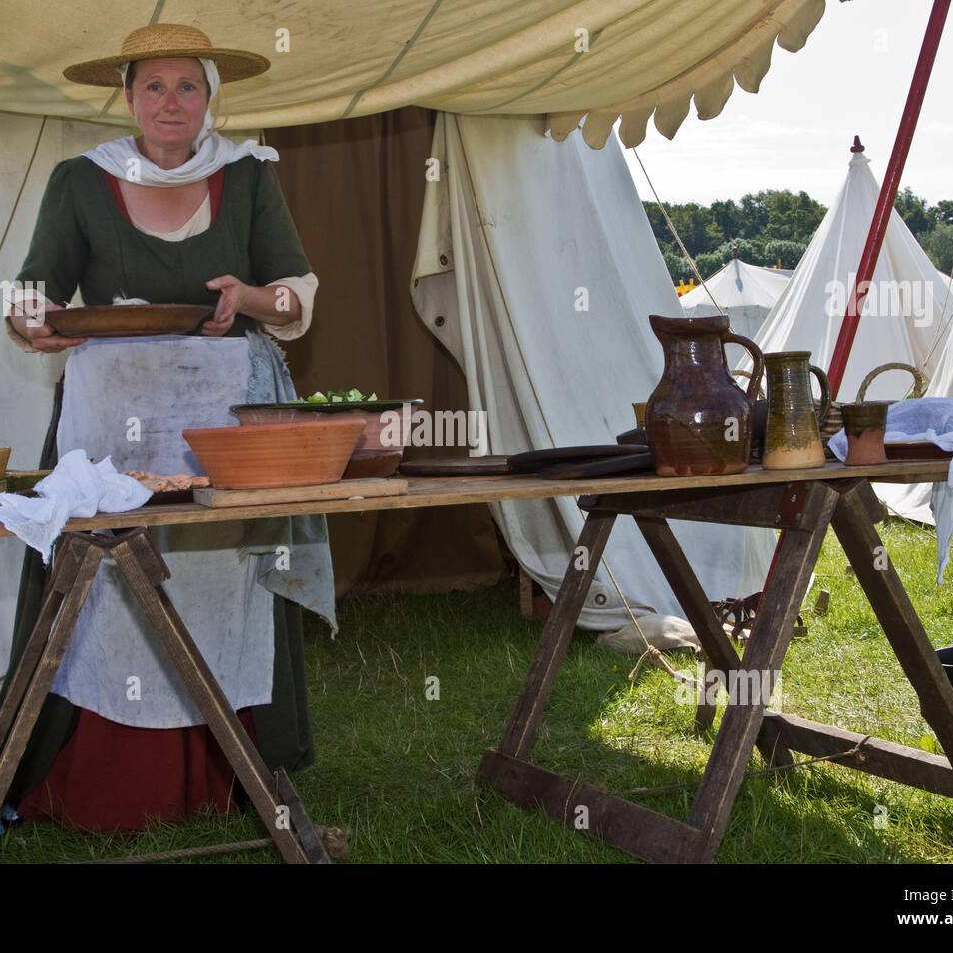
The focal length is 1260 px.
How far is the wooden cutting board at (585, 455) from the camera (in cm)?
259.8
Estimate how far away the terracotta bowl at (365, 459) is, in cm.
245.9
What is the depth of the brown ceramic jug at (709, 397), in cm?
252.3
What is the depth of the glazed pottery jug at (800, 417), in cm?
264.1
